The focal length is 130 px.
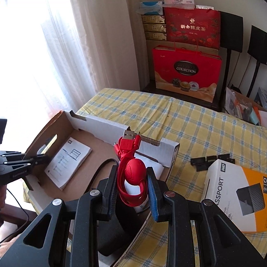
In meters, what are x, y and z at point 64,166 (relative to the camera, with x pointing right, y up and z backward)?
(-0.142, -0.068, -0.226)

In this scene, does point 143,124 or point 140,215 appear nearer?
point 140,215

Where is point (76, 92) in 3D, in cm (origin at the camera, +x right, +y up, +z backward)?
(-23.8, 17.0, -46.9)

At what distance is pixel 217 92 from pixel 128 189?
89.7 cm

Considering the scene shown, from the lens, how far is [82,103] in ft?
1.693

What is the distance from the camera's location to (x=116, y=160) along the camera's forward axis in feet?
0.734

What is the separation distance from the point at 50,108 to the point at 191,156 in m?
0.544

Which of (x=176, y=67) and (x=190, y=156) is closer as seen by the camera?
(x=190, y=156)

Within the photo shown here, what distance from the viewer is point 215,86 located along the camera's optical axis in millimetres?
480

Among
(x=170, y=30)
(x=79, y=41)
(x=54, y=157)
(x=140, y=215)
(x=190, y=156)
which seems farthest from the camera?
(x=170, y=30)

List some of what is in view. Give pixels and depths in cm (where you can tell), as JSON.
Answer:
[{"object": "coiled red cable", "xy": [133, 172]}, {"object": "white-and-orange hard-drive box", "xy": [240, 193]}, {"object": "tabletop", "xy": [207, 131], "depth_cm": 24.1}, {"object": "open cardboard tray", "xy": [106, 129], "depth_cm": 21.9}]

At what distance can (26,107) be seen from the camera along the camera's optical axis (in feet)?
1.181

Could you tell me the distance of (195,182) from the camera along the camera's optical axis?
18.1 cm

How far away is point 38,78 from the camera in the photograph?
0.335 metres

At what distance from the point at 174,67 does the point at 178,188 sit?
544mm

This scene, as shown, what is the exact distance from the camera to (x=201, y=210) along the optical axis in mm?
60

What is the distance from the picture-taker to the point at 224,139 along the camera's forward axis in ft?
0.724

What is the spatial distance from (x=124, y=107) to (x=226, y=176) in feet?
0.909
